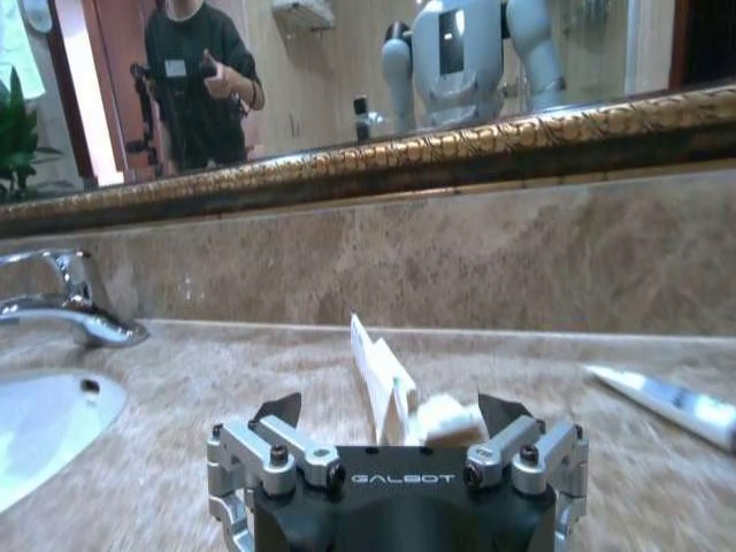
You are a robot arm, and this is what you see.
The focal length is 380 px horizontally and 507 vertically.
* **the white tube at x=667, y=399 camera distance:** 27 cm
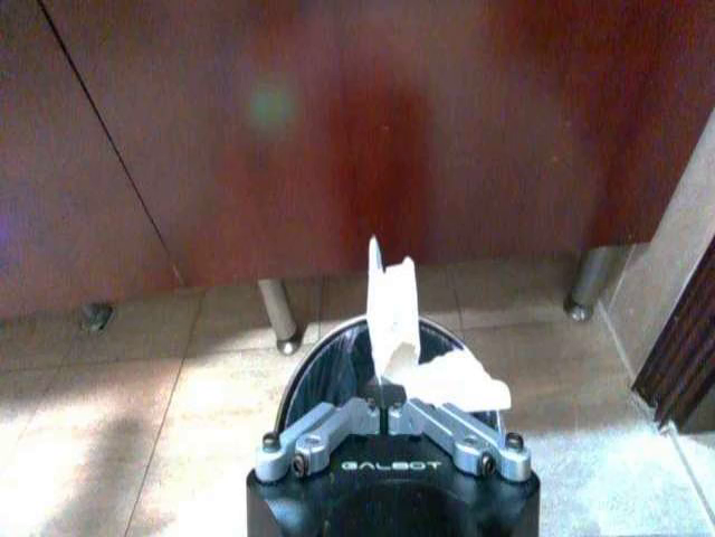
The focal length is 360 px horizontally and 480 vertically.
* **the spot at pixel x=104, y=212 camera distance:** 52 cm
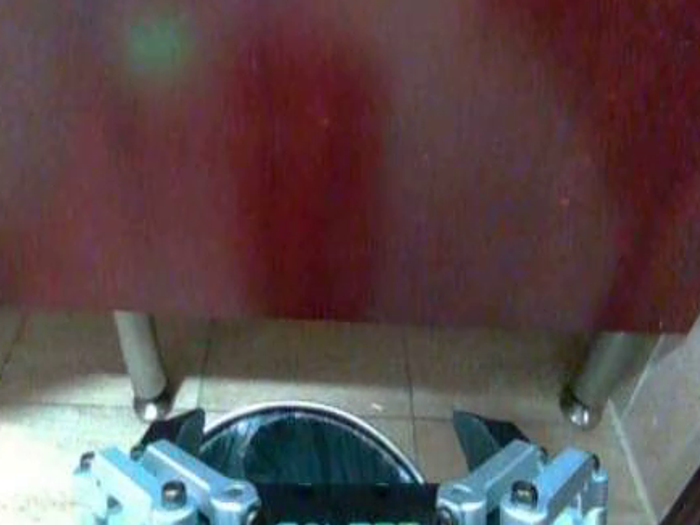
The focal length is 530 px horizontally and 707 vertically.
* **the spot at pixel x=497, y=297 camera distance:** 55 cm
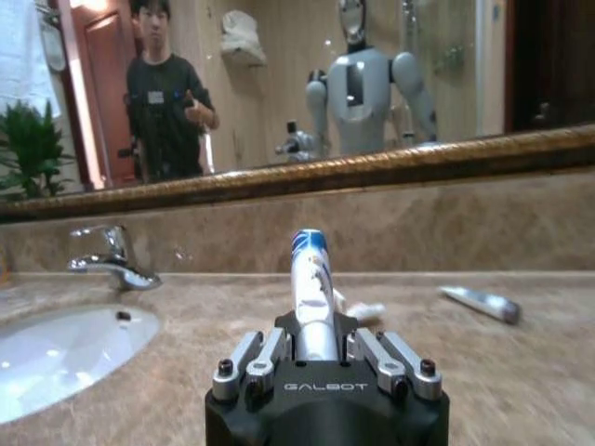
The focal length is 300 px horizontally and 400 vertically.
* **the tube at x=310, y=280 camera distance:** 22 cm
